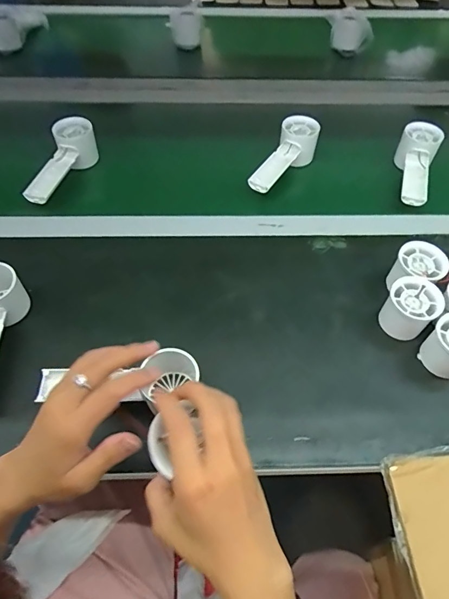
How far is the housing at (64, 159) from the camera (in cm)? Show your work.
Endpoints: (82, 117), (43, 204)
Actual size ≈ 13.6 cm
Apparent size = √((82 − 43)² + (204 − 117)²) = 95 px
Focal length ≈ 420 px
Distance from the camera = focal length × actual size / apparent size = 420 × 13.6 / 95 = 60.1 cm
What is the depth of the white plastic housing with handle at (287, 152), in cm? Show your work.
Endpoints: (310, 117), (263, 194)
Actual size ≈ 13.4 cm
Apparent size = √((310 − 263)² + (194 − 117)²) = 90 px
Distance from the camera = focal length × actual size / apparent size = 420 × 13.4 / 90 = 62.5 cm
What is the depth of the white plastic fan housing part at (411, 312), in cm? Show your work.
Endpoints: (383, 331), (435, 284)
Actual size ≈ 7.9 cm
Apparent size = √((435 − 383)² + (331 − 284)²) = 70 px
Distance from the camera = focal length × actual size / apparent size = 420 × 7.9 / 70 = 47.4 cm
